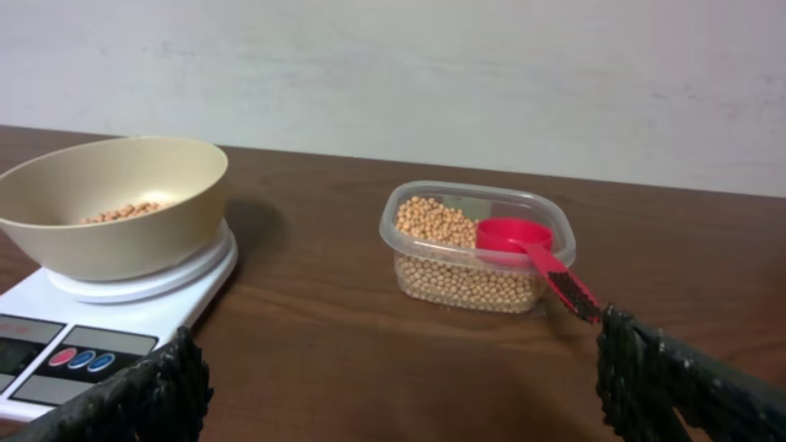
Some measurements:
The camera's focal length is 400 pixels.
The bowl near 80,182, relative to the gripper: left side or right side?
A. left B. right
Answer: A. left
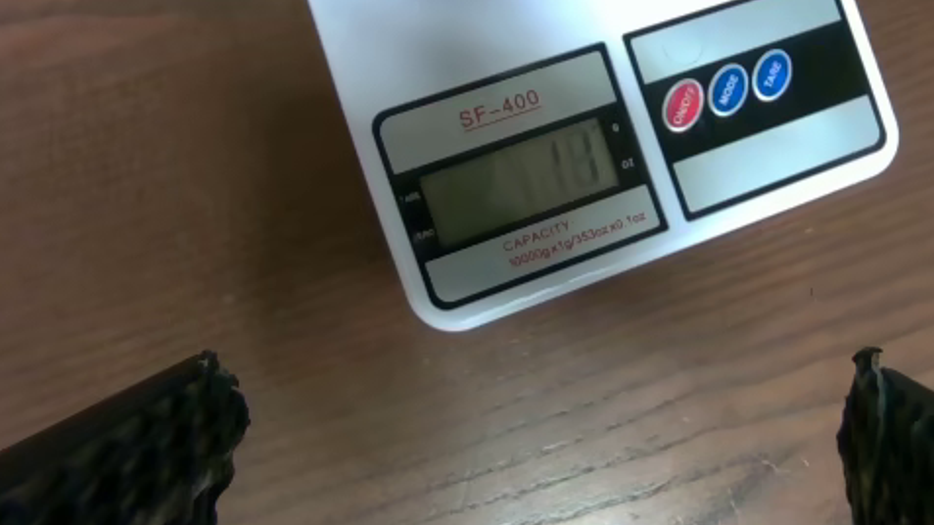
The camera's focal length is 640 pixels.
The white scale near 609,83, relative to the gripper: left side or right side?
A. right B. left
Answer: A. right
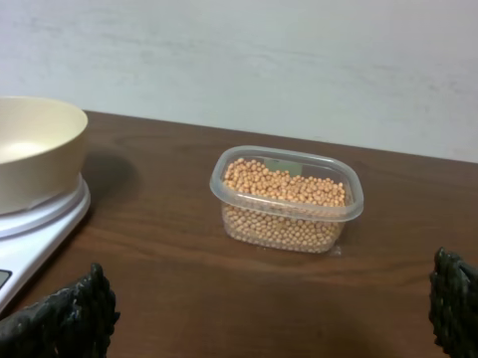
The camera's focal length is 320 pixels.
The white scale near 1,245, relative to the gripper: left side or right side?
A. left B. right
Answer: A. left
